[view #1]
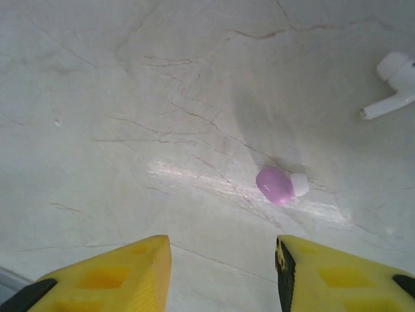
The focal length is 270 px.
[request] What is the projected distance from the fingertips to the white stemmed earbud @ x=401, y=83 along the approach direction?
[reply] 1.9 inches
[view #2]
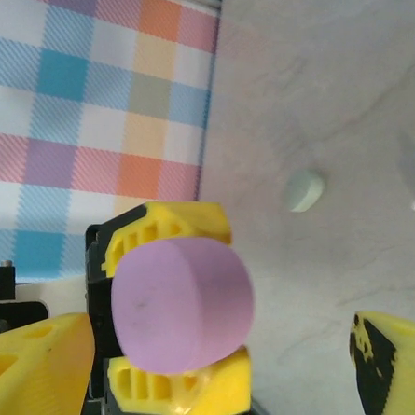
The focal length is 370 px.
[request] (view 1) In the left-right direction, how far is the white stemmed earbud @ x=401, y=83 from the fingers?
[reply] right by 3.0 inches
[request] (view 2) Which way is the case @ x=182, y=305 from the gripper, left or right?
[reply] left
